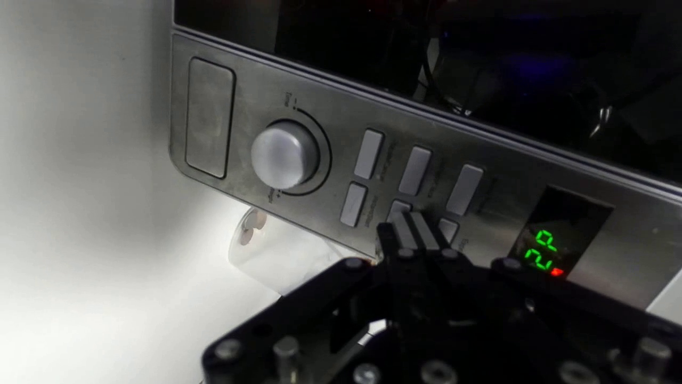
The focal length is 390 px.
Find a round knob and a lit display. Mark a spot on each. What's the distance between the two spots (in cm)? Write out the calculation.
Round knob: at (285, 155), depth ~ 18.6 cm
Lit display: at (559, 230), depth ~ 16.1 cm
Gap across the image ~ 12.1 cm
Depth gap = 18.6 - 16.1 = 2.5 cm
Total distance = sqrt(gap across the image**2 + depth gap**2) = sqrt(12.1**2 + 2.5**2) = 12.4 cm
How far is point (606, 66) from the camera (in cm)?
13.9
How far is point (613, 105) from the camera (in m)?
0.141
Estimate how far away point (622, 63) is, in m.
0.137
